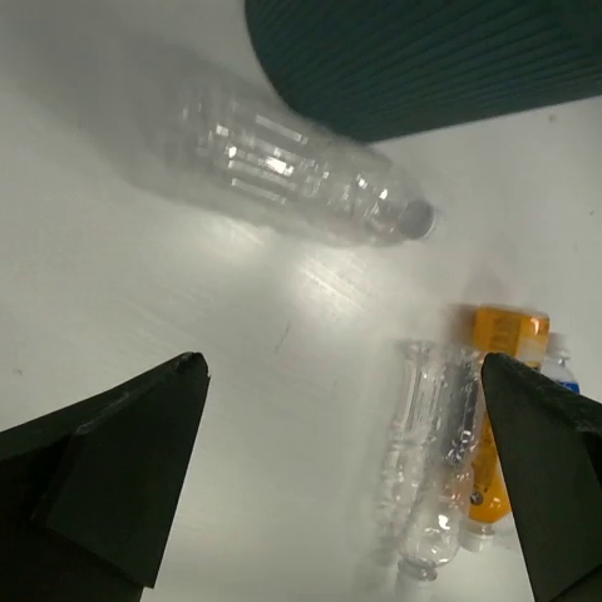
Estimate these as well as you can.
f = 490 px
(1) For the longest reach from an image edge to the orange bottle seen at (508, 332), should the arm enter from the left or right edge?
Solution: left
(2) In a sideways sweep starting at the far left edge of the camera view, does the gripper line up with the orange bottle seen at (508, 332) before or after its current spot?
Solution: after
